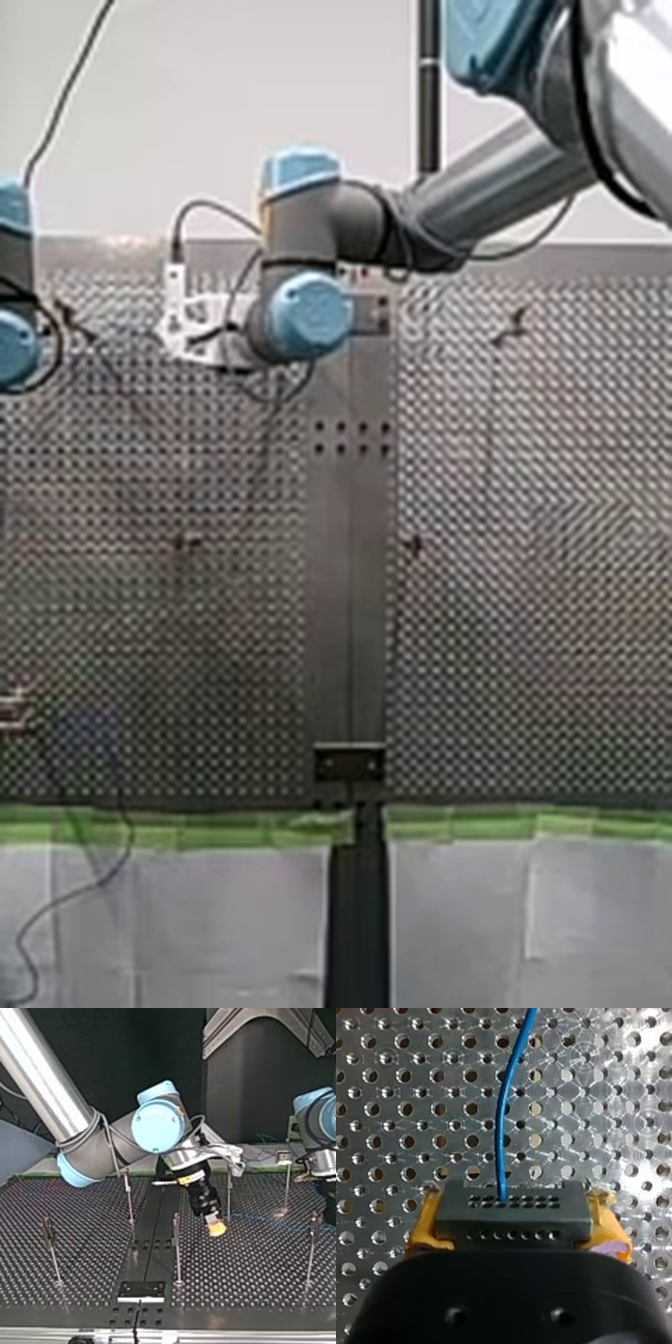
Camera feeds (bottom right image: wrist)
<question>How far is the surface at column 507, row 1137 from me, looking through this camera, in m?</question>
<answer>Depth: 0.264 metres.</answer>
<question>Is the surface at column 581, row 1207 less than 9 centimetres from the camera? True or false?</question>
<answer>false</answer>
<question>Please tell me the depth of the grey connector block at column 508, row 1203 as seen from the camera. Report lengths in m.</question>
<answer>0.122 metres, roughly.</answer>
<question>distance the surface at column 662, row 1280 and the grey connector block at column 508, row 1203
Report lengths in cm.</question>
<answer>Best guess: 19.1 centimetres.</answer>
